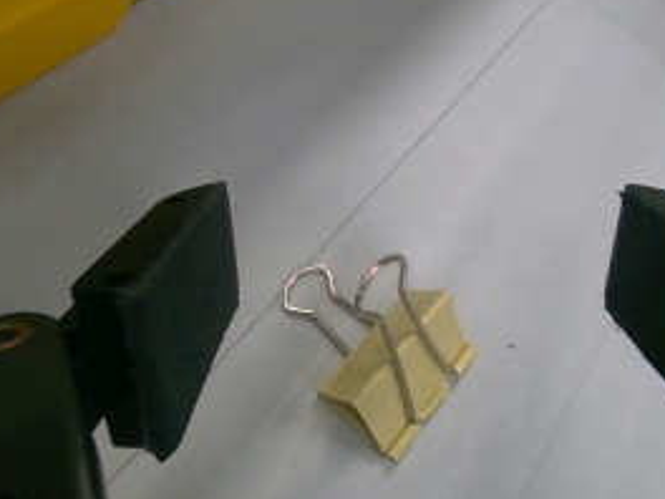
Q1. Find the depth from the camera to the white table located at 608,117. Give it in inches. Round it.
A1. 9 in

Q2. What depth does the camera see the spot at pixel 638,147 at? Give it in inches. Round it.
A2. 9 in

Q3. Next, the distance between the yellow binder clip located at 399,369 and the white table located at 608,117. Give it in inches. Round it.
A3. 6 in

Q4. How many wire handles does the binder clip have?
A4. The binder clip has two wire handles.

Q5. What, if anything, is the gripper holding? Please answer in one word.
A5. Nothing

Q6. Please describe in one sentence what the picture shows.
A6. A pale yellow binder clip with silver wire handles rests on a white surface between the black fingers of an open gripper, with part of a bright yellow object in the upper left corner.

